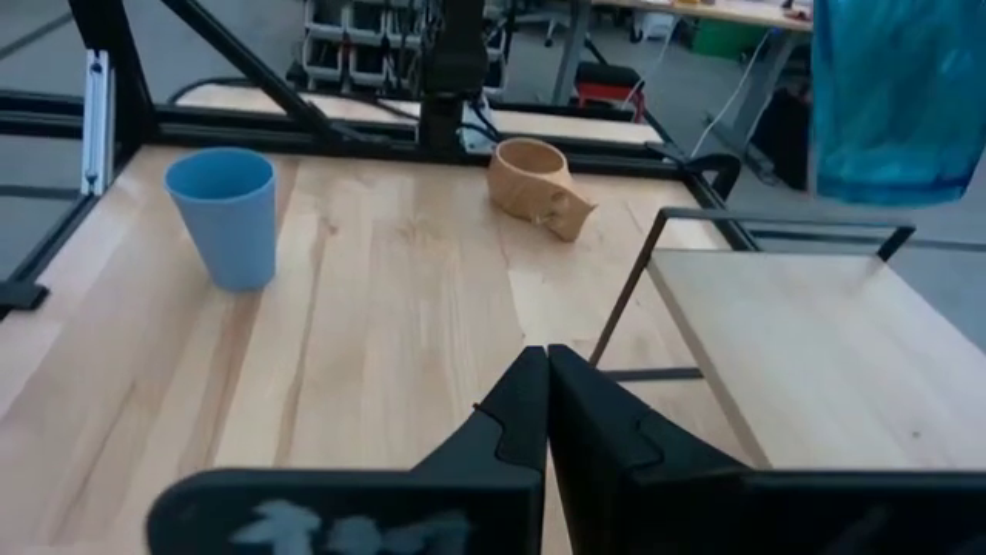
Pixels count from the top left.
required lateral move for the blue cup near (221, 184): left
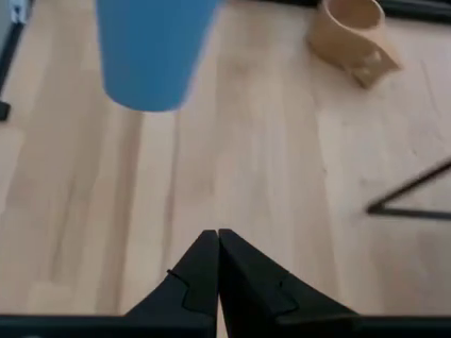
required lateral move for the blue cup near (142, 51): left
